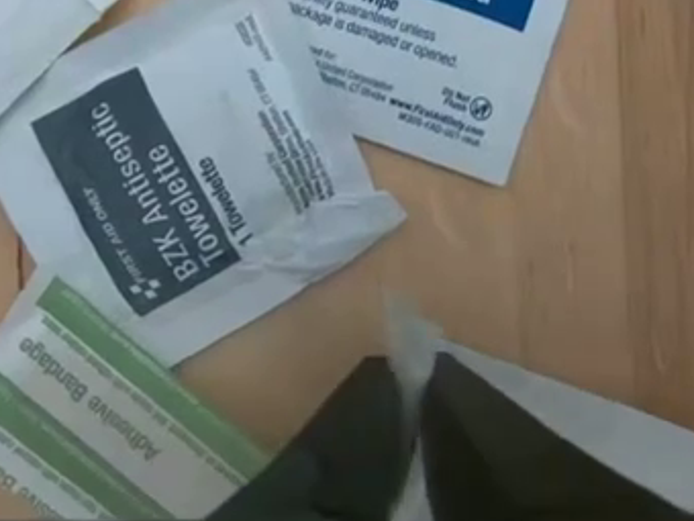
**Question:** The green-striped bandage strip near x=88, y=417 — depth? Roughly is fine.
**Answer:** 11 centimeters

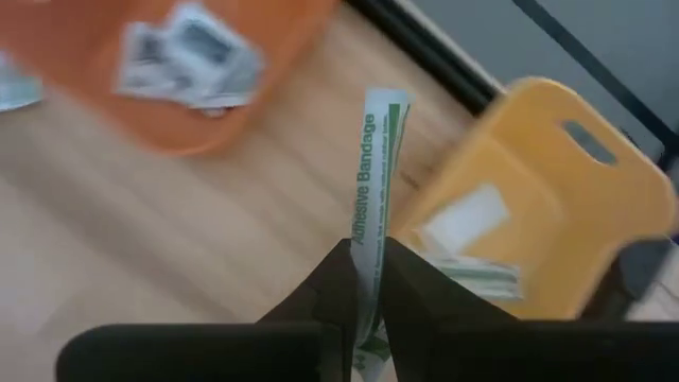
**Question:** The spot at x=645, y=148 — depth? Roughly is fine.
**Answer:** 131 centimeters

